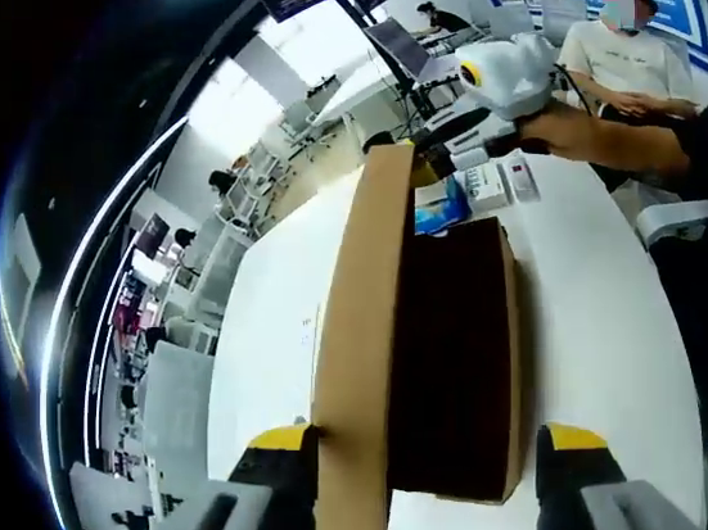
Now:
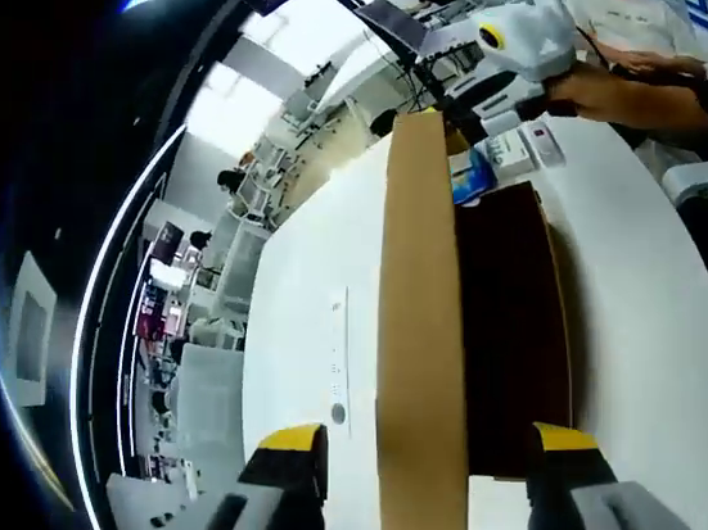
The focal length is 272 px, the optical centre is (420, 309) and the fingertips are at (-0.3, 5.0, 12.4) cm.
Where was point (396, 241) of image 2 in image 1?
[348, 261]
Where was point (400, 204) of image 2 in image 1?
[357, 227]
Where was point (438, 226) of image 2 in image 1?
[386, 249]
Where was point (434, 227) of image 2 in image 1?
[383, 251]
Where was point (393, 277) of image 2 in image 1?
[340, 293]
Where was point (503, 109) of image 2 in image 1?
[472, 146]
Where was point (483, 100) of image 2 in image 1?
[457, 135]
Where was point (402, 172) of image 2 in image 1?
[366, 198]
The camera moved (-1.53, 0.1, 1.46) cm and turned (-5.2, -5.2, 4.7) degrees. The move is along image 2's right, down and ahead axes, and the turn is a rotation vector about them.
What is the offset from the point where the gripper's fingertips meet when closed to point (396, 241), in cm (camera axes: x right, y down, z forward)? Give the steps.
Match in image 1: (348, 261)
Lens distortion: too large to triangulate
Estimated depth ≈ 13.8 cm
Right of the camera = (x − centre x) × depth / focal length = (396 − 420) × 13.8 / 272 = -1.2 cm
Down from the camera = (y − centre y) × depth / focal length = (241 − 309) × 13.8 / 272 = -3.5 cm
Offset = (right, down, depth) − fingertips = (-1.2, -3.5, 13.8) − (-0.3, 5.0, 12.4) = (-0.9, -8.5, 1.4) cm
Is that point where the fingertips would close? no
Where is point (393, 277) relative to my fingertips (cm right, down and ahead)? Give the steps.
Match in image 1: (340, 293)
Lens distortion: too large to triangulate
Estimated depth ≈ 13.1 cm
Right of the camera = (x − centre x) × depth / focal length = (393 − 420) × 13.1 / 272 = -1.3 cm
Down from the camera = (y − centre y) × depth / focal length = (277 − 309) × 13.1 / 272 = -1.5 cm
Offset = (right, down, depth) − fingertips = (-1.3, -1.5, 13.1) − (-0.3, 5.0, 12.4) = (-1.0, -6.5, 0.7) cm
Is that point where the fingertips would close? no
